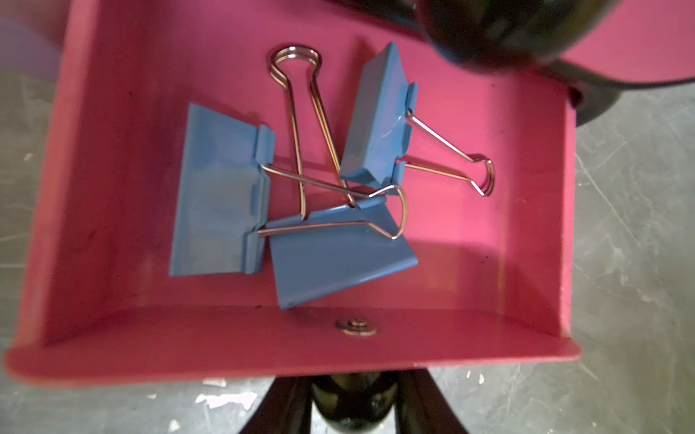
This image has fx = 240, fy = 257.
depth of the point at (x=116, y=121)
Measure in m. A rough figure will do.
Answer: 0.08 m
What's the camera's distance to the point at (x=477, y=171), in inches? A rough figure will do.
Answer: 5 in
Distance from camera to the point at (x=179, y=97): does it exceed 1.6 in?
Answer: Yes
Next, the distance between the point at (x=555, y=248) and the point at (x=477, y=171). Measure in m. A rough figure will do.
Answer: 0.04 m
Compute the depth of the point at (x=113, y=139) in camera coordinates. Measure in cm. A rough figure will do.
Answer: 7 cm
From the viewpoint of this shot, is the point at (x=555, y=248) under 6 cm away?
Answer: No
